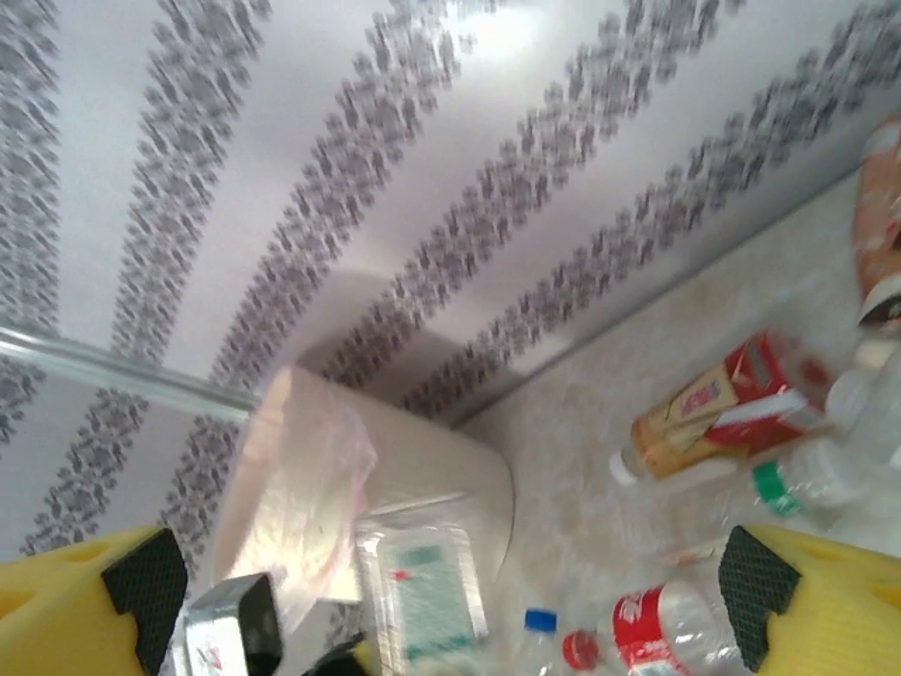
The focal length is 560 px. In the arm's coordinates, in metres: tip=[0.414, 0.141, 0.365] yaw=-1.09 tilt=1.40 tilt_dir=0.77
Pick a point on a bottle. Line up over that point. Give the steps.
Bottle: pixel (680, 527)
Where the gripper would land: right of the picture
Gap right in the picture ≈ -0.198 m
Gap up in the picture ≈ 0.178 m
Picture right, in the arm's axes = (cos(yaw), sin(yaw)) = (cos(-1.09), sin(-1.09)) = (0.462, -0.887)
Picture up, in the arm's axes = (-sin(yaw), cos(yaw)) = (0.887, 0.462)
Move = gap right × picture right + gap up × picture up = -0.198 × (0.462, -0.887) + 0.178 × (0.887, 0.462) = (0.066, 0.258) m
New position = tip + move = (0.414, 0.141) + (0.066, 0.258) = (0.480, 0.399) m
Distance to move = √(0.066² + 0.258²) = 0.266 m
Lined up before moving (within 0.02 m)? 0.266 ≥ 0.02, so no
